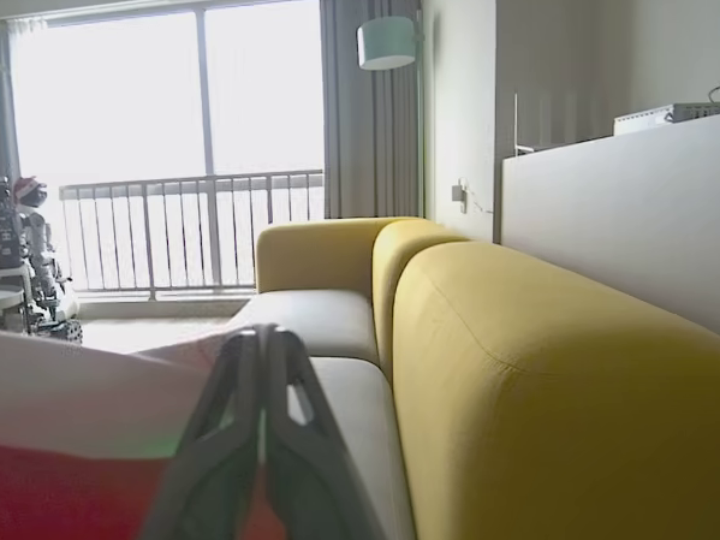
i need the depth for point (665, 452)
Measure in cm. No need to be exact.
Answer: 53 centimeters
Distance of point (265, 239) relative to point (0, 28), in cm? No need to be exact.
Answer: 231 centimeters
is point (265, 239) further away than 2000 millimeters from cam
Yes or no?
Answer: Yes
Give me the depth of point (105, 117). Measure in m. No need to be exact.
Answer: 3.49 meters
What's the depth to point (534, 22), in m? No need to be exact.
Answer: 1.65 meters
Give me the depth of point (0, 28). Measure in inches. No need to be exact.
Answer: 131 inches
